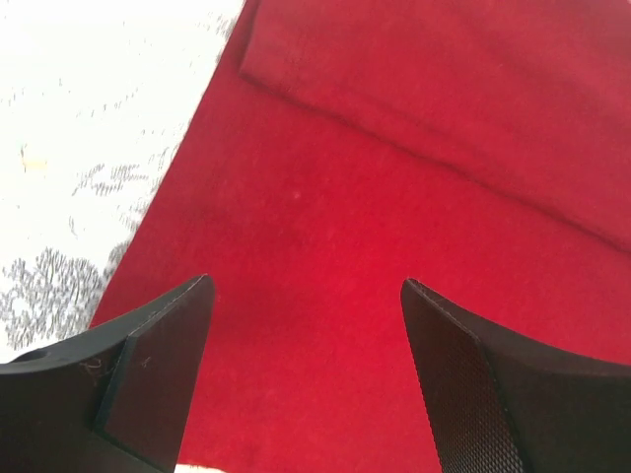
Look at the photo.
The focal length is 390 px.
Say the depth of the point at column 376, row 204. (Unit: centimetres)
22.0
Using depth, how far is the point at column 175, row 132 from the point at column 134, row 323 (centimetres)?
11.9
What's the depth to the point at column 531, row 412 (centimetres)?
6.2
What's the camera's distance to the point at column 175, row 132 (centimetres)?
18.7
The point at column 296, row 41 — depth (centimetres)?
18.8
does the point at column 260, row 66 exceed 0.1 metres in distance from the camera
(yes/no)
Yes.
